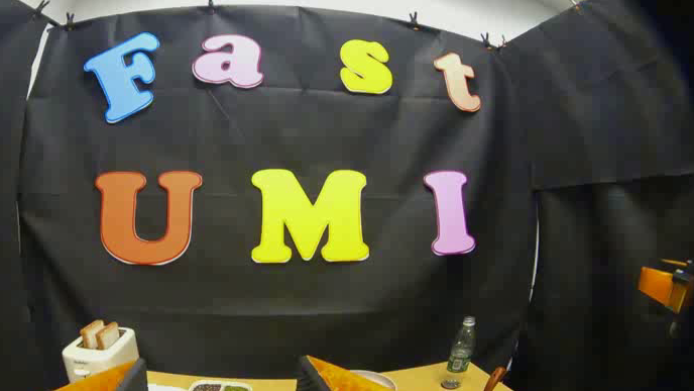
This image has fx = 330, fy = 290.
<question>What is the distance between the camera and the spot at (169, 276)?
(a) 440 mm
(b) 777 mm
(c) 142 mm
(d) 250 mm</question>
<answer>(b)</answer>
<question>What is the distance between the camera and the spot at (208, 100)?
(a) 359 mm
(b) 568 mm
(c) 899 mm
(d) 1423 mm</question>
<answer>(c)</answer>
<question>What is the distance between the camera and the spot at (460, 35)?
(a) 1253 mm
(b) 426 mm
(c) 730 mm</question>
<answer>(a)</answer>
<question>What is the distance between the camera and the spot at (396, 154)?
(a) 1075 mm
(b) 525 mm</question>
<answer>(a)</answer>
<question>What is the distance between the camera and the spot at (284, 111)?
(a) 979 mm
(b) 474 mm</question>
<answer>(a)</answer>
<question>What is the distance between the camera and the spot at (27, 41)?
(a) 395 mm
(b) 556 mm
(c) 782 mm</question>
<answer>(b)</answer>
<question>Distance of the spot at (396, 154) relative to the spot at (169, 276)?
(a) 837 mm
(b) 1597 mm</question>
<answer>(a)</answer>
